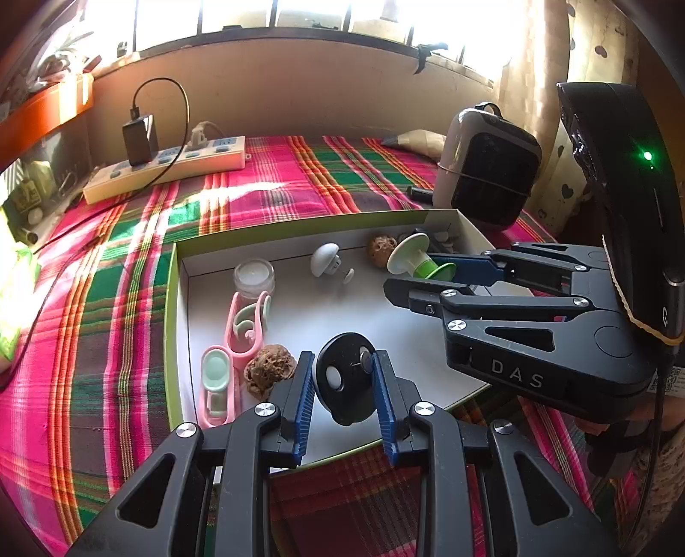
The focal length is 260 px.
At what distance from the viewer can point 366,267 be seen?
20.5cm

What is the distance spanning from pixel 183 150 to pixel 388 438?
1.303ft

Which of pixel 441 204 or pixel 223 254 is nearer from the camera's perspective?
pixel 223 254

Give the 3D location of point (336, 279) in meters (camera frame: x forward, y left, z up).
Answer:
(0.192, 0.004, 0.009)

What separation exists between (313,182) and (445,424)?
11.38 inches

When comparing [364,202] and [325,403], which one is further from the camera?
[364,202]

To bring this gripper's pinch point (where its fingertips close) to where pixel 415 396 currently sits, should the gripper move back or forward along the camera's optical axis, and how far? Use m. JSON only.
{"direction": "back", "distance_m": 0.043}

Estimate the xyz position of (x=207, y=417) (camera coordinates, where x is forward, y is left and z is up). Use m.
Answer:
(0.099, 0.061, -0.057)

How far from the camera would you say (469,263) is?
14.9 cm

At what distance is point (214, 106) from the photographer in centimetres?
36.3

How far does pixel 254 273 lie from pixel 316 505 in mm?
140

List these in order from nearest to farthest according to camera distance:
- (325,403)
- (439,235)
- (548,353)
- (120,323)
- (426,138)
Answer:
(548,353) → (325,403) → (120,323) → (439,235) → (426,138)

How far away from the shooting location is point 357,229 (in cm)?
20.1

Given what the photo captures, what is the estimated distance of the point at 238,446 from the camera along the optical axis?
60mm

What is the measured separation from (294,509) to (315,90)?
58.3 centimetres

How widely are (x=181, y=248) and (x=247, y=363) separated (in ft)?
0.30

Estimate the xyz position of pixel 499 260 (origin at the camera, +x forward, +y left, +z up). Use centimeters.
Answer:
(14.2, -9.7, 1.9)

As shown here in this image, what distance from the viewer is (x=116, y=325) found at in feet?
0.45

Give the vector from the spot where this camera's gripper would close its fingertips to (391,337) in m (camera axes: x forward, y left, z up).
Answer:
(0.037, -0.032, 0.005)

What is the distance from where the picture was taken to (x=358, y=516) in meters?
0.10

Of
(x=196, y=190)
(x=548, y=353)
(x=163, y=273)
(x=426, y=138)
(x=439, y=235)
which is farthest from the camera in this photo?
(x=426, y=138)

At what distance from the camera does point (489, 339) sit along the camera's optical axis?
0.08m

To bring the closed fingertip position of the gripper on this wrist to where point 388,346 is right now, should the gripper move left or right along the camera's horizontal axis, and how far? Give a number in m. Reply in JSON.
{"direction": "right", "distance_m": 0.030}

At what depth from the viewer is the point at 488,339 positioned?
7.7 centimetres

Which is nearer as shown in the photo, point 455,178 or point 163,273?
point 163,273

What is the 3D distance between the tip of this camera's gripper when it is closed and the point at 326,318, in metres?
0.04

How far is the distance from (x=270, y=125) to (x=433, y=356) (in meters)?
0.50
